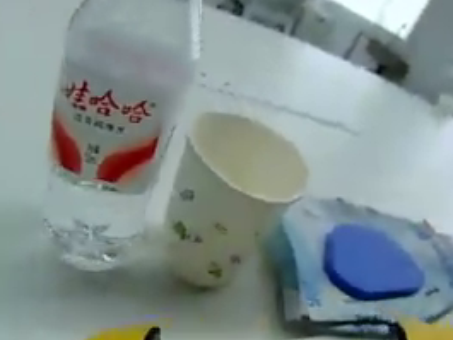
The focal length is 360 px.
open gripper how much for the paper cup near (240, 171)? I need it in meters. Roughly 0.05 meters.
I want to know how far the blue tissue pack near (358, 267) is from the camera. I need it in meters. Roughly 0.26 meters.
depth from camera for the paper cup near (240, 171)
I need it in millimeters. Roughly 214 millimeters.
